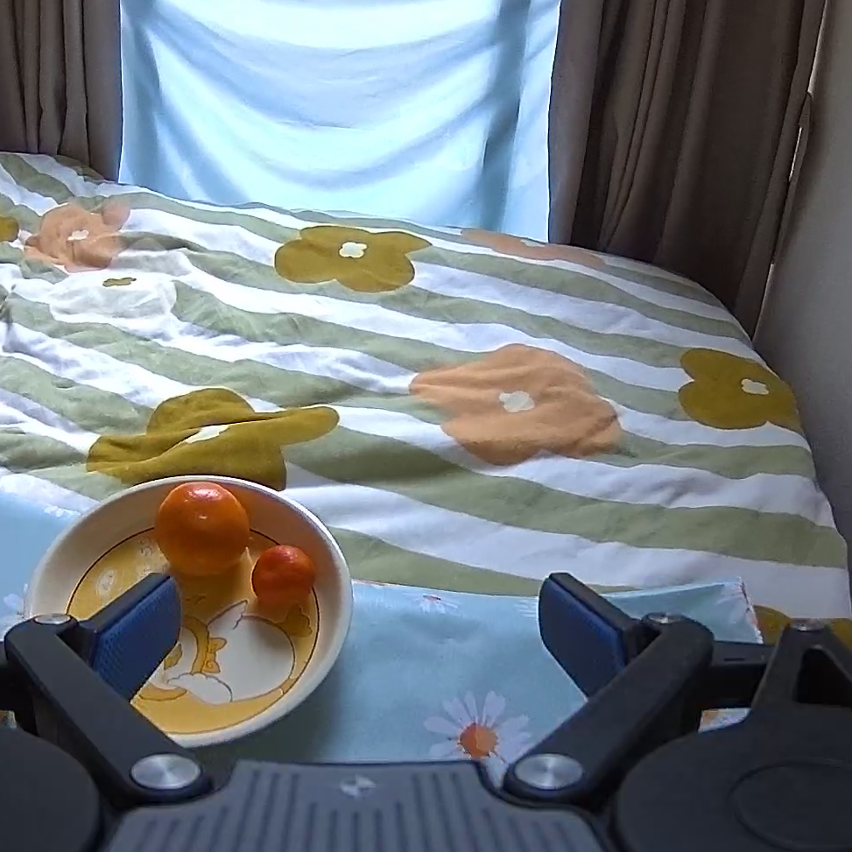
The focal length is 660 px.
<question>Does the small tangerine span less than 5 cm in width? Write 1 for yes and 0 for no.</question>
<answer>1</answer>
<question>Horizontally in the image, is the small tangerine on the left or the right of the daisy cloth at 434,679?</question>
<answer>left</answer>
